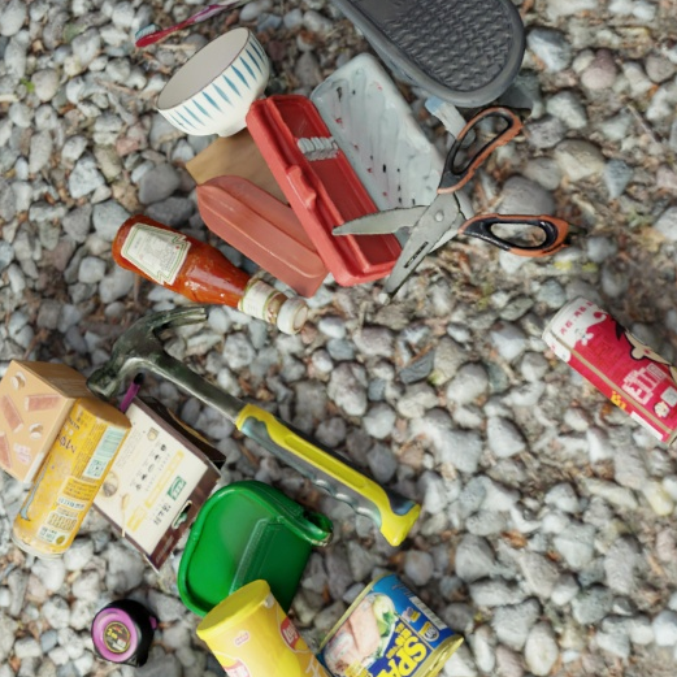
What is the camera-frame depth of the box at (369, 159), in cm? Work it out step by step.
Edge pixels: (289, 94), (394, 291)
True size parallel to the image plane ~ 20.5 cm
Apparent size = sqrt((394 - 289)**2 + (291 - 94)**2) = 223 px
Focal length ~ 1190 px
Depth = focal length * true size / apparent size = 1190 * 20.5 / 223 = 109.4 cm
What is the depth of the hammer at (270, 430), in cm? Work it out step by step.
Edge pixels: (111, 351), (420, 510)
True size parallel to the image plane ~ 31.8 cm
Apparent size = sqrt((420 - 111)**2 + (510 - 351)**2) = 348 px
Depth = focal length * true size / apparent size = 1190 * 31.8 / 348 = 108.7 cm
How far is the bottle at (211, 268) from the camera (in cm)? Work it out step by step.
Edge pixels: (116, 232), (307, 321)
True size parallel to the image plane ~ 20.1 cm
Apparent size = sqrt((307 - 116)**2 + (321 - 232)**2) = 211 px
Depth = focal length * true size / apparent size = 1190 * 20.1 / 211 = 113.4 cm
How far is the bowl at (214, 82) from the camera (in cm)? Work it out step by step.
Edge pixels: (177, 129), (263, 47)
True size parallel to the image plane ~ 11.5 cm
Apparent size = sqrt((263 - 177)**2 + (129 - 47)**2) = 119 px
Depth = focal length * true size / apparent size = 1190 * 11.5 / 119 = 115.0 cm
